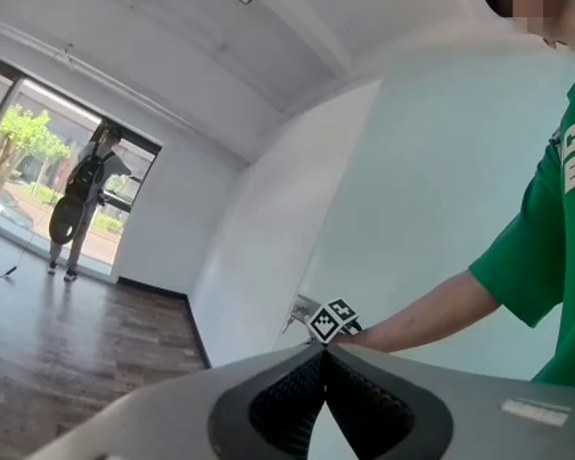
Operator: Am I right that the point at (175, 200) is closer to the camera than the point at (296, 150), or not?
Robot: nope
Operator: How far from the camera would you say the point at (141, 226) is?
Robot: 2.34 meters
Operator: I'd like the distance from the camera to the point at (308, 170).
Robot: 1.37 meters
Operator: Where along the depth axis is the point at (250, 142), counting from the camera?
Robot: 2.72 meters
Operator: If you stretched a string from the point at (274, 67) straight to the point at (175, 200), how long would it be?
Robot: 2.14 meters
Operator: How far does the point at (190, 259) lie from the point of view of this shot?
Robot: 2.65 meters
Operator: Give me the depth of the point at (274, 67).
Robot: 2.35 meters
